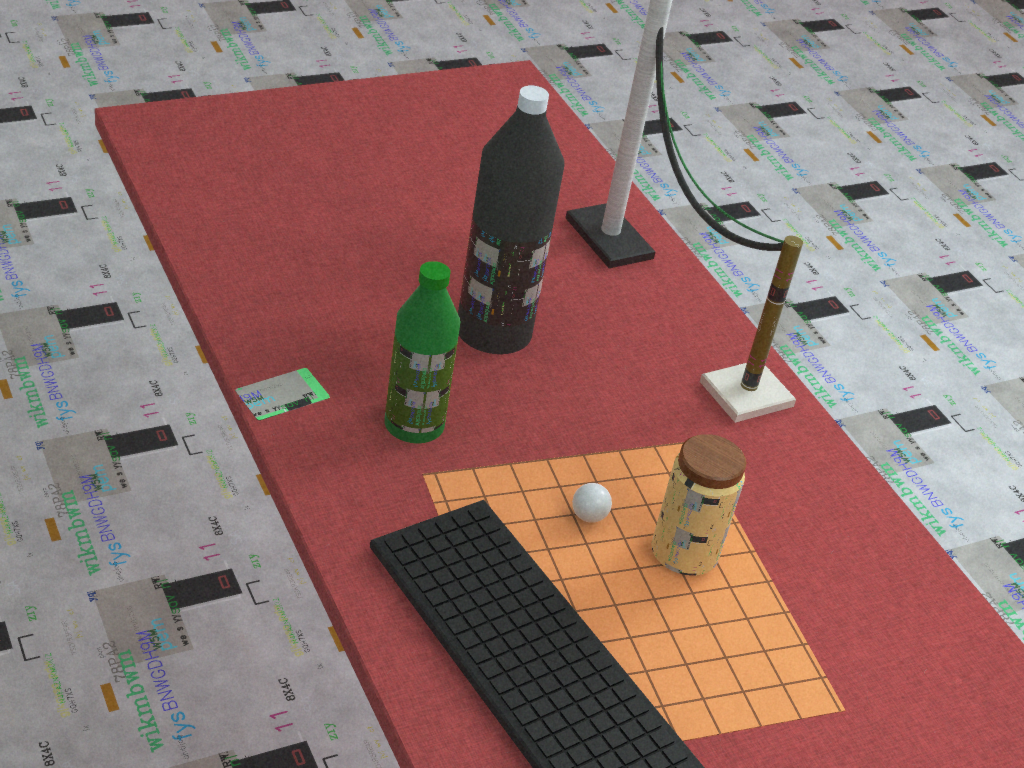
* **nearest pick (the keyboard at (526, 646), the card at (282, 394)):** the keyboard
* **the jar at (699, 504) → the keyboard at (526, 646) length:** 0.7 ft
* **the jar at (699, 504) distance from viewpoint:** 5.0 ft
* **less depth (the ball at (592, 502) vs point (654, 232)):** the ball at (592, 502)
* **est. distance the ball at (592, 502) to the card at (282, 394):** 1.2 ft
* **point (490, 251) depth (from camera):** 5.7 ft
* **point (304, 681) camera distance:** 7.4 ft
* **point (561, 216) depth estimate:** 6.7 ft
